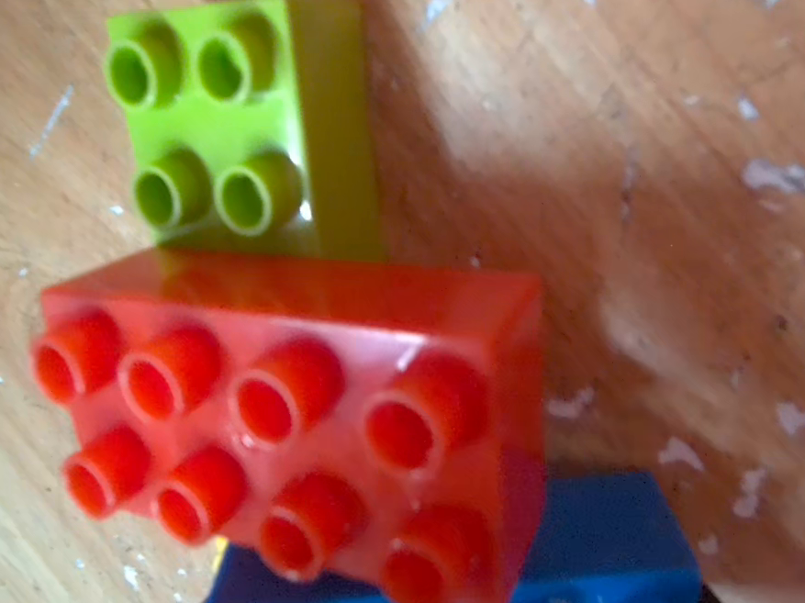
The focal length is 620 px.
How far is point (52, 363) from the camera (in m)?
0.082
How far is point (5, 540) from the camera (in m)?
0.187
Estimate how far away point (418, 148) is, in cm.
9.7
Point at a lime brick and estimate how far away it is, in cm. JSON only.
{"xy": [233, 80], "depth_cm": 8.4}
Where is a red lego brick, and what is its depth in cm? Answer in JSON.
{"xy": [307, 408], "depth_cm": 6.8}
